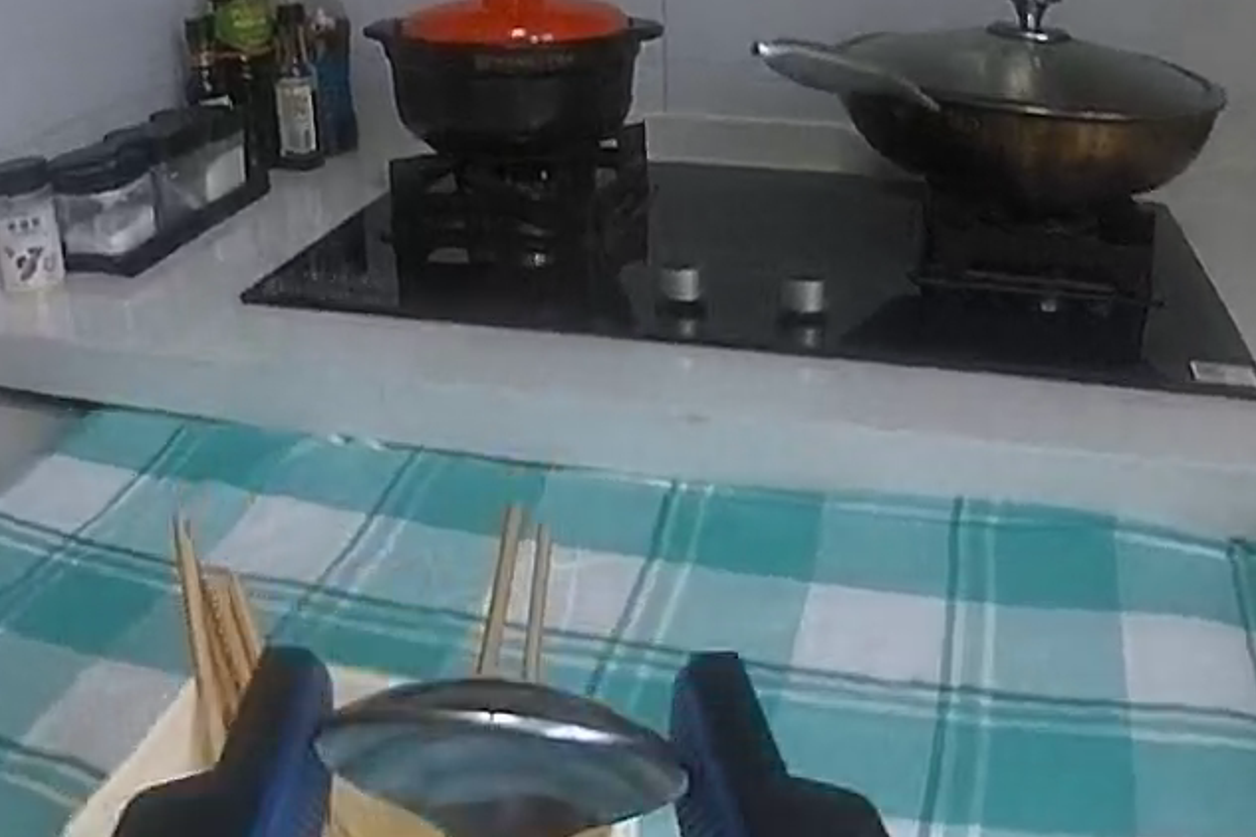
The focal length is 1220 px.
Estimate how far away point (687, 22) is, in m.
1.20
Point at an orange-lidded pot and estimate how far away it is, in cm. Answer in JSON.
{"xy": [512, 78], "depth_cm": 92.5}
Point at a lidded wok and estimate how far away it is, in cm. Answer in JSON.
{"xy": [1014, 118], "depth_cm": 74.6}
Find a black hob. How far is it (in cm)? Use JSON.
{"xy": [756, 276], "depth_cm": 89.9}
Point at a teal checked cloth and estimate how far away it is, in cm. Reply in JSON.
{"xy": [1014, 673], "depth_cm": 55.7}
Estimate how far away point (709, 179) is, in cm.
113.5
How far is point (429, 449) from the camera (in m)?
0.79
